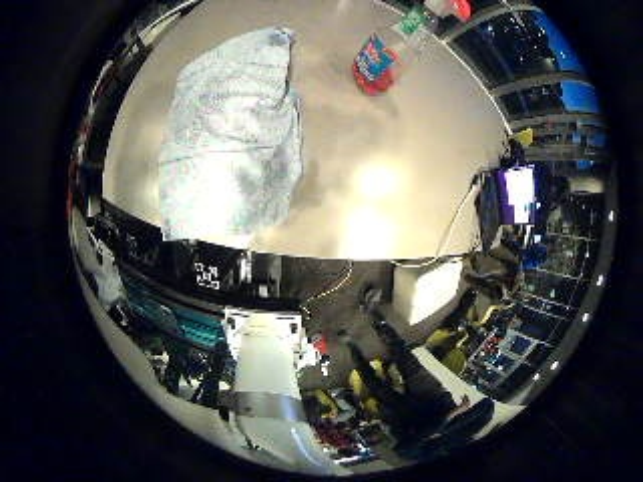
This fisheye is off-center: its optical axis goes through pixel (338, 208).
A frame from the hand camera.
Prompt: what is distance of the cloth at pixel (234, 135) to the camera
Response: approximately 0.200m

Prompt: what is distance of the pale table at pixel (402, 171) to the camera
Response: approximately 0.329m

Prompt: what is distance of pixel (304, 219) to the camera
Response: approximately 0.264m

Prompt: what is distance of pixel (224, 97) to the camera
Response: approximately 0.174m

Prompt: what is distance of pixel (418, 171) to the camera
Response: approximately 0.346m

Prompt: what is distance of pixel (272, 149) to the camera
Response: approximately 0.229m

